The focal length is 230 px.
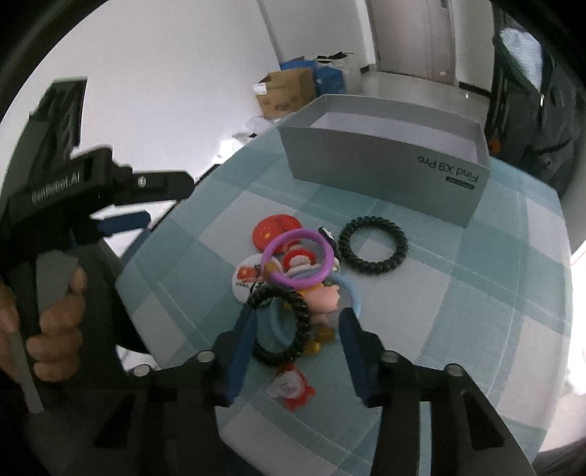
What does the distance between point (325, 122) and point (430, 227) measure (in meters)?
0.174

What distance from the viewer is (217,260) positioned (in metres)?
0.191

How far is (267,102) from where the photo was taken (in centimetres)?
93.2

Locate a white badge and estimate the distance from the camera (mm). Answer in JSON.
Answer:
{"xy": [247, 275], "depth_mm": 167}

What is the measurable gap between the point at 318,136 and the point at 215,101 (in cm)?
99.8

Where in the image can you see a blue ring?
(351,297)

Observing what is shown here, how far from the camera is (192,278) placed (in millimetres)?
185

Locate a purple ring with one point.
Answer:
(298,258)

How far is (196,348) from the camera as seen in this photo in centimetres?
14.7

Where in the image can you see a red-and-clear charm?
[291, 388]

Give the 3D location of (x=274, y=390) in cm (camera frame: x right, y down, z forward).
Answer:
(-1.5, 8.1, 11.6)

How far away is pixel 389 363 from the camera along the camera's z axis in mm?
67

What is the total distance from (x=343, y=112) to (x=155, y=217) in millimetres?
953

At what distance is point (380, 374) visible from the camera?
64 mm

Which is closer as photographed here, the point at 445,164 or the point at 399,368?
the point at 399,368

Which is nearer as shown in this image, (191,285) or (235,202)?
(191,285)

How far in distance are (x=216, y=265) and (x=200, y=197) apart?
0.371ft

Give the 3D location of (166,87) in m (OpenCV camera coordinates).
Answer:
(-0.554, -0.690, 0.620)

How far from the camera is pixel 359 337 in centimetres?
8.4

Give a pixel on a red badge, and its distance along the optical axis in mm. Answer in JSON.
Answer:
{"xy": [274, 229], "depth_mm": 187}

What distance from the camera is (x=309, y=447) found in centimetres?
9.6

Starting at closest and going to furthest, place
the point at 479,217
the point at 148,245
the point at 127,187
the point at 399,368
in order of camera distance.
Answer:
1. the point at 399,368
2. the point at 127,187
3. the point at 479,217
4. the point at 148,245

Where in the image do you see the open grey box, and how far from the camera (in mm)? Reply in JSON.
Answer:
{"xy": [384, 176], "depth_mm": 166}
